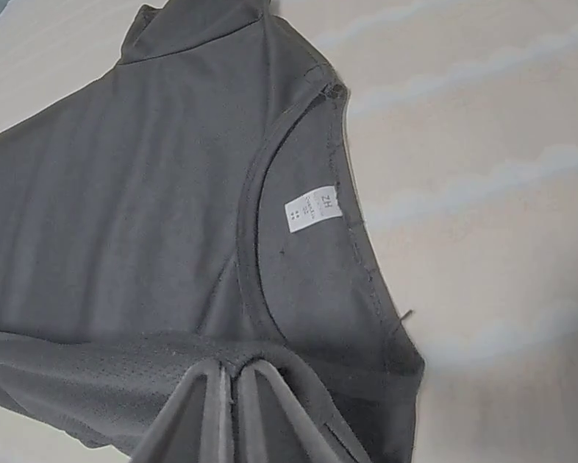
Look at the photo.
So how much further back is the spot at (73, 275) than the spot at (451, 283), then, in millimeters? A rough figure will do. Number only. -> 78
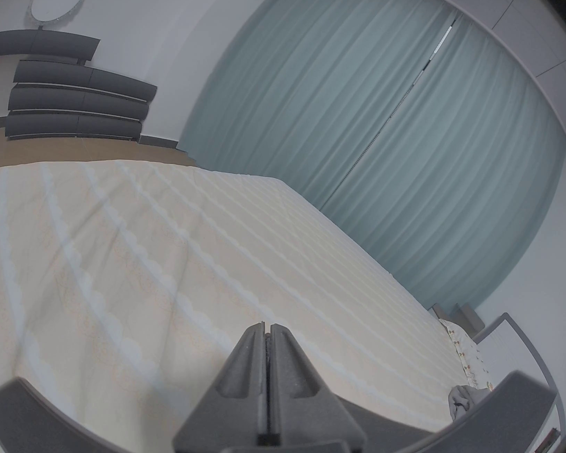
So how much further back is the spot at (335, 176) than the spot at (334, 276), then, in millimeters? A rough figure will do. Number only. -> 828
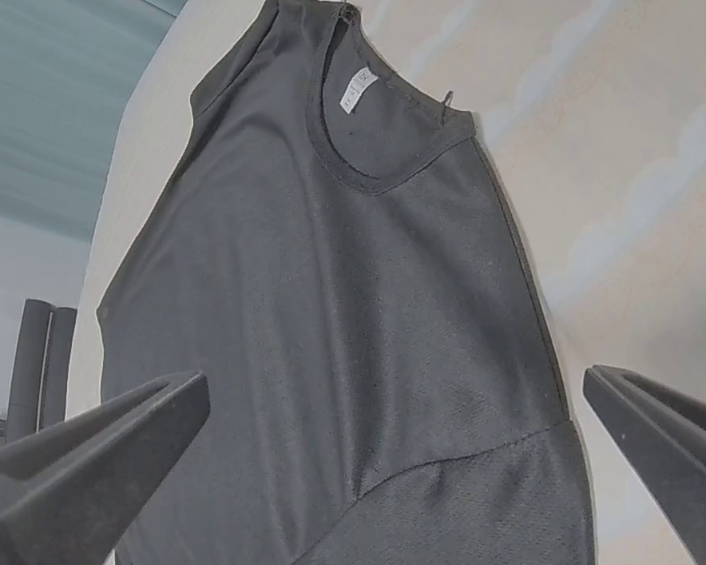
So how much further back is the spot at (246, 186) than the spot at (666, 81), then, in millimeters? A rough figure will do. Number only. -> 231
